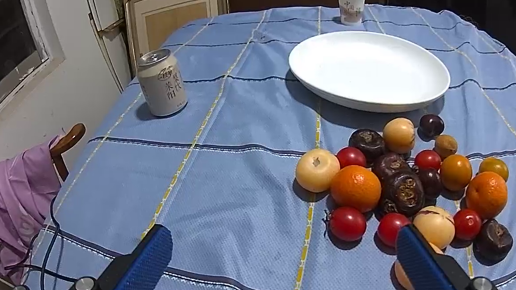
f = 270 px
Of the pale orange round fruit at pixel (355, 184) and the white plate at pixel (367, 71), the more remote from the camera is the white plate.
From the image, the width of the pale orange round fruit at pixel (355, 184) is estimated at five centimetres.
